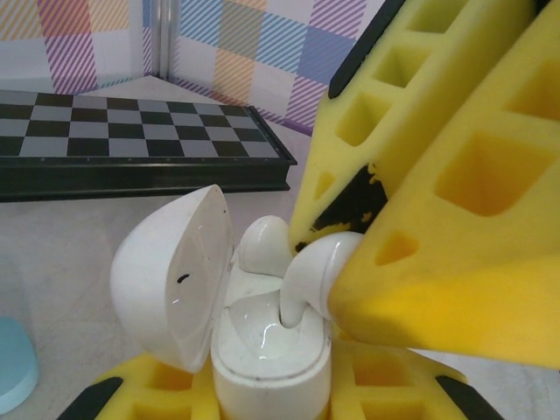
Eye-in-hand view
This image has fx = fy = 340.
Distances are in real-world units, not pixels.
- I'd like to know the distance between pixel <33, 378> and pixel <141, 154>.
- The distance is about 23.7 cm.
- Distance from camera to pixel <51, 213>: does it exceed 72 cm?
- Nope
- Estimate the true distance between the white charging case near <271, 350> and the lid near <171, 271>.
- Roughly 2.0 cm in a straight line.
- am i right that the lid near <171, 271> is further from camera than pixel <141, 154>
- Nope
- Depth-wise, which is further back, pixel <108, 327> or pixel <217, 158>?
- Pixel <217, 158> lies farther out.
- Estimate how far pixel <51, 213> lies from pixel <258, 35> in the physical scene.
- It comes to 50.2 cm.
- between the white charging case near <271, 350> and pixel <258, 35> which is further from camera
- Pixel <258, 35> is the more distant one.
